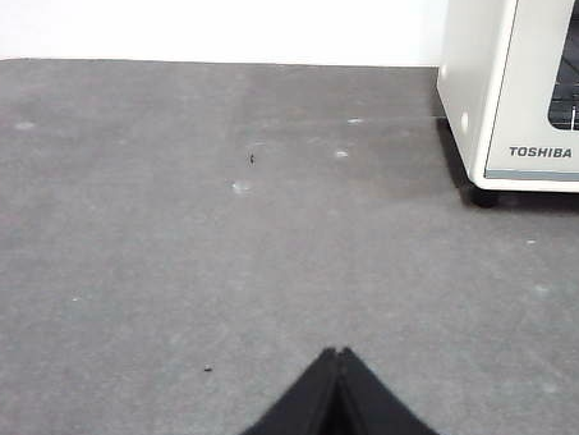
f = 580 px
The additional distance from the camera to the point at x=93, y=22, beyond the point at x=118, y=329, is 40.1 centimetres.
The depth at the point at x=487, y=22 is 36.9 centimetres.
The camera sees the point at x=538, y=32 at a depth of 33.6 centimetres.
